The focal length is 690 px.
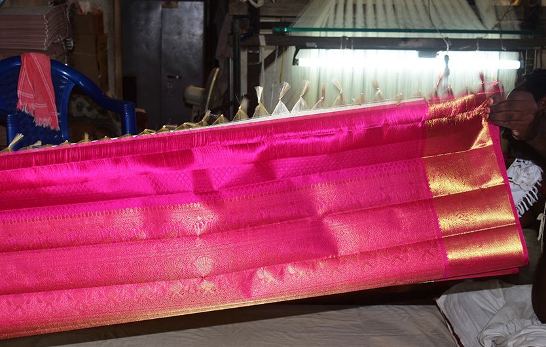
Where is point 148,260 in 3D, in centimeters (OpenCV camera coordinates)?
(-38, 26, 205)

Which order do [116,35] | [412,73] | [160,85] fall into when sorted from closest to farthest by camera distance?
[412,73]
[116,35]
[160,85]

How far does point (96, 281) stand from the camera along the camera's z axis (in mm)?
2032

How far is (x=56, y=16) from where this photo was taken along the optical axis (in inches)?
180

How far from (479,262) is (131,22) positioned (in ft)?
27.1

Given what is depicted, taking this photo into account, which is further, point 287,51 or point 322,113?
point 287,51

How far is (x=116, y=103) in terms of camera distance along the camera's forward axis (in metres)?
4.01

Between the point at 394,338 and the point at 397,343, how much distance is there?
0.04m

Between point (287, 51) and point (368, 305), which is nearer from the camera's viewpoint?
point (368, 305)

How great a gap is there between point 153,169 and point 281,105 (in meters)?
0.47

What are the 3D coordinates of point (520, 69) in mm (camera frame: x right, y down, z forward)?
(1349, -568, 3890)

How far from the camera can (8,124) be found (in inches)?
143

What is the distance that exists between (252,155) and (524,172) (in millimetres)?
1341

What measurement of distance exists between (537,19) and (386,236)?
8.32ft

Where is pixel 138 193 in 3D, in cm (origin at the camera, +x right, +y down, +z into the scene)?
(-40, 6, 204)

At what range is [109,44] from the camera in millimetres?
7428

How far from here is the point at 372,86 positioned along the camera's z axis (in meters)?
4.07

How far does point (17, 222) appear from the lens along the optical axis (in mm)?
1989

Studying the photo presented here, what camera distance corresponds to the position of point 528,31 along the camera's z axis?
3801mm

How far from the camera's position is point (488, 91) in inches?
84.3

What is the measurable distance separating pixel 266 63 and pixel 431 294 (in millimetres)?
1631

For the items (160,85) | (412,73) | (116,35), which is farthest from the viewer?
(160,85)

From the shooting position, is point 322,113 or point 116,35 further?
point 116,35
